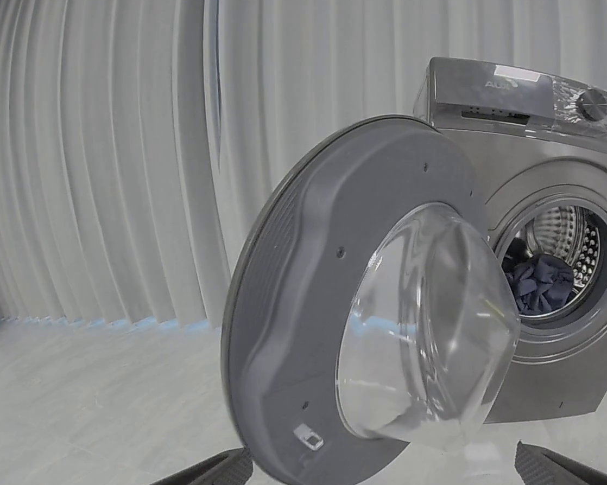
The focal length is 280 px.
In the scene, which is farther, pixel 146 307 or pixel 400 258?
pixel 146 307

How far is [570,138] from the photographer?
35.2 cm

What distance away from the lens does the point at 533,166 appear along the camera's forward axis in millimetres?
393

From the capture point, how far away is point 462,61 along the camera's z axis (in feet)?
1.289

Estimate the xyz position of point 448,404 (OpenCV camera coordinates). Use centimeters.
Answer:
(11.6, 13.2, 18.4)

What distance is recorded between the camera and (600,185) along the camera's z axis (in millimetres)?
354

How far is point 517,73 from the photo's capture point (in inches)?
14.32

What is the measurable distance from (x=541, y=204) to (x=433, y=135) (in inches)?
13.39

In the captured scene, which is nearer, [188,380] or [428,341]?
[428,341]

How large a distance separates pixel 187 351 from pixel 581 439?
1.480 m

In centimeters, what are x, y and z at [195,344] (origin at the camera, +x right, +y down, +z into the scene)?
(-50.0, 43.1, 120.6)

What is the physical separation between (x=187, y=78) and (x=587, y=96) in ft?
4.008

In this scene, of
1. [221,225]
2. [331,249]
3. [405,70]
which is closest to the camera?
[331,249]

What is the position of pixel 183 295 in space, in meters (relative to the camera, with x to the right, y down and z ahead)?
(-0.566, 0.228, 1.302)

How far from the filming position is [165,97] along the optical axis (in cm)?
109.3

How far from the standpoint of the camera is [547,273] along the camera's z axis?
1.697 feet

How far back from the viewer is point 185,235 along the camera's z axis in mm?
1233

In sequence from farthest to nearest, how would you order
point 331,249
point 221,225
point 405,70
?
1. point 221,225
2. point 405,70
3. point 331,249

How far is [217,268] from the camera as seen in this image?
1.262 metres

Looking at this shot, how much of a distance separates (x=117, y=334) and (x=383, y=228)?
5.502 ft

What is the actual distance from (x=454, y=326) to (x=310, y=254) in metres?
0.144

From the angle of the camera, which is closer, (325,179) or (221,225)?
(325,179)

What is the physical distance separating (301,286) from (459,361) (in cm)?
15.7
